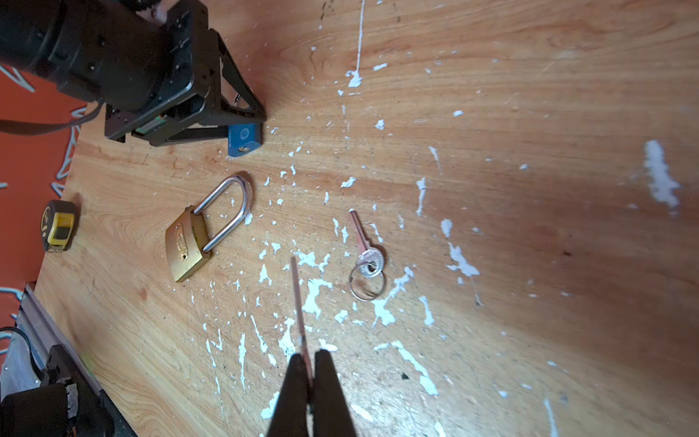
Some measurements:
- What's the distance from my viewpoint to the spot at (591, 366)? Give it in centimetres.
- 16 centimetres.
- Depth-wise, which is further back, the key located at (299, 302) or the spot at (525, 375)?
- The key located at (299, 302).
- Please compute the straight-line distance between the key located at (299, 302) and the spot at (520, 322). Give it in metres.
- 0.14 metres.
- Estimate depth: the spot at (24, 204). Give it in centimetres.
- 48 centimetres.
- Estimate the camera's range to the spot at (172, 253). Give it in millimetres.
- 282 millimetres.
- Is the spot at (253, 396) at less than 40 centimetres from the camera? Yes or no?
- Yes.
